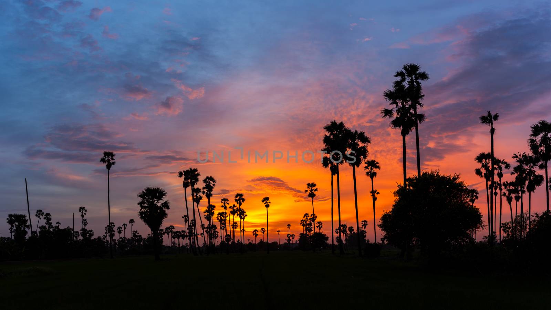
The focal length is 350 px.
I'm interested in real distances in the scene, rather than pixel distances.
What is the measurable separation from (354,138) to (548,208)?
2882 centimetres

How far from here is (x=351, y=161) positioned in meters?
60.2

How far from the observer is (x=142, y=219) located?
7025 centimetres

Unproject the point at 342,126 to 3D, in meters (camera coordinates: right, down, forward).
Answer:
(11.70, -4.93, 62.19)

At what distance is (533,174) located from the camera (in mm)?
62812

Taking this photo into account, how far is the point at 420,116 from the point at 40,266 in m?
52.8

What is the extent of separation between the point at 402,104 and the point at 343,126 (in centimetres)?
1740

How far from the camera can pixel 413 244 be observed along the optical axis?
120ft

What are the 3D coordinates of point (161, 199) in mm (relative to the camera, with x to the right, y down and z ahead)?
(-23402, 9071, 72625)

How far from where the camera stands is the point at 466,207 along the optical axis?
33.8 metres

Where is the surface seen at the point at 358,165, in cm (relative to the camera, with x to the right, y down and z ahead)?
(1408, 178, 6000)

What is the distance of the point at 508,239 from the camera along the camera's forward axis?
3073 cm

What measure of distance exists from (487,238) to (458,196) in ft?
20.9

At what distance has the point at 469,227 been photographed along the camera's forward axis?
111 ft

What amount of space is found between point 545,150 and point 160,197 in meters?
66.9

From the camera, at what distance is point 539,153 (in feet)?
176

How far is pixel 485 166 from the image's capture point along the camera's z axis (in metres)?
74.5
